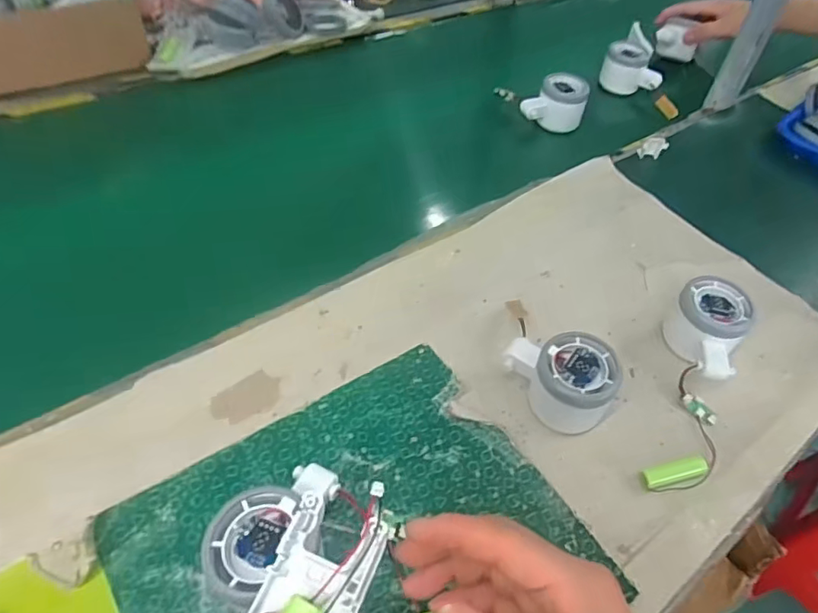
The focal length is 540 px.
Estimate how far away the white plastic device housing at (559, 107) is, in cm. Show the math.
Edge pixels: (519, 103), (587, 103)
True span ≈ 8.5 cm
Span in pixels = 587 − 519 = 68 px
Depth = focal length × true span / span in pixels = 540 × 8.5 / 68 = 67.5 cm
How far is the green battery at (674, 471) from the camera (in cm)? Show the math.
Edge pixels: (643, 480), (708, 466)
True span ≈ 4.7 cm
Span in pixels = √((708 − 643)² + (480 − 466)²) = 66 px
Depth = focal length × true span / span in pixels = 540 × 4.7 / 66 = 38.5 cm
